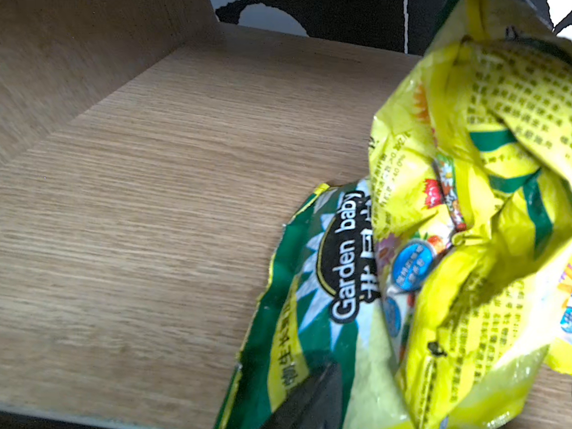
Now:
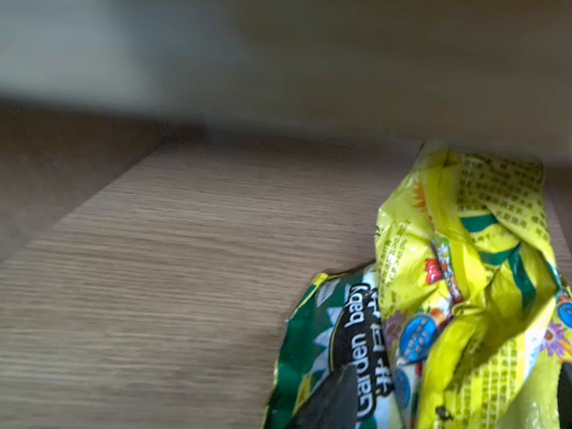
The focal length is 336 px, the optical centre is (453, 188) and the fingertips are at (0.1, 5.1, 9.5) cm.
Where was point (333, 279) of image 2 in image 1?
[333, 189]
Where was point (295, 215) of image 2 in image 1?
[304, 126]
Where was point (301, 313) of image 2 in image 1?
[299, 219]
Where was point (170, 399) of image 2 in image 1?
[175, 284]
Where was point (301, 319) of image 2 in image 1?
[298, 225]
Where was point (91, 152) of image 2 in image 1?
[103, 50]
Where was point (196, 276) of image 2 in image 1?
[204, 176]
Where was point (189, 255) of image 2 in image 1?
[198, 157]
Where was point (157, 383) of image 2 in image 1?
[163, 269]
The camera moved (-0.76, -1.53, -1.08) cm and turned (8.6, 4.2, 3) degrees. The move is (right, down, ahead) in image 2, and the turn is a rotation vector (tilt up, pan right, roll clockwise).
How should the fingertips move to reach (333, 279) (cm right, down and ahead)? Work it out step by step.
Match in image 1: (333, 189)
Lens distortion: small, but non-square pixels can throw off triangulation
Depth ≈ 15.9 cm
Right of the camera ≈ -5.7 cm
Down from the camera ≈ 4.0 cm
Offset = (right, down, depth) − fingertips = (-5.7, 4.0, 15.9) − (0.1, 5.1, 9.5) = (-5.8, -1.1, 6.4) cm
Between the fingers? no
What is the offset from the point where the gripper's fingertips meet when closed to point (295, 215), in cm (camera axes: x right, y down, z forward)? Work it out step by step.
Match in image 1: (304, 126)
Lens distortion: small, but non-square pixels can throw off triangulation
Depth ≈ 21.0 cm
Right of the camera ≈ -9.8 cm
Down from the camera ≈ 1.5 cm
Offset = (right, down, depth) − fingertips = (-9.8, 1.5, 21.0) − (0.1, 5.1, 9.5) = (-9.9, -3.6, 11.5) cm
Between the fingers? no
